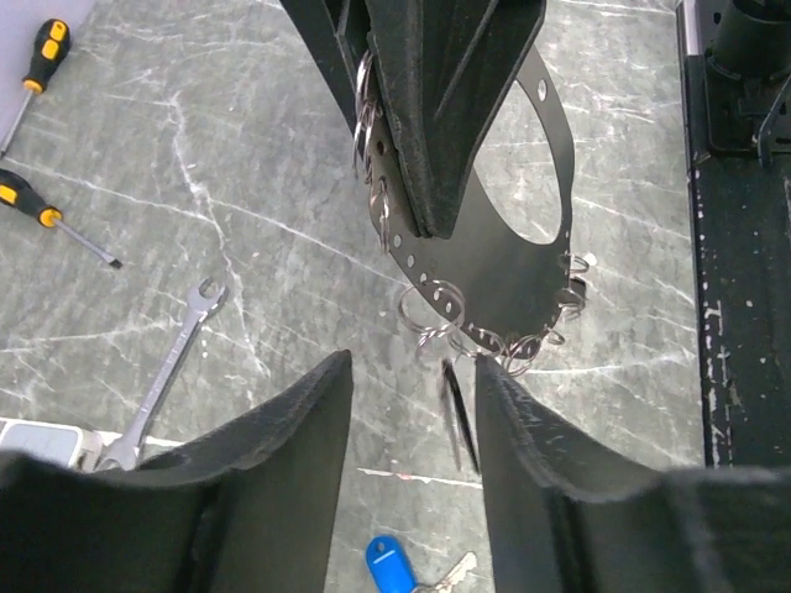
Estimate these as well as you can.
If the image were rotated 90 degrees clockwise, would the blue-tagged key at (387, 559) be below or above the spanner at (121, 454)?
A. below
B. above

A. below

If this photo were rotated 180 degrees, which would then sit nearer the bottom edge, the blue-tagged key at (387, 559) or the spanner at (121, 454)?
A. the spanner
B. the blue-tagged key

A. the spanner

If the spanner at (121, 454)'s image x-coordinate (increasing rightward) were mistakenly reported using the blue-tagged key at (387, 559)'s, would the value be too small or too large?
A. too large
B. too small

A. too large

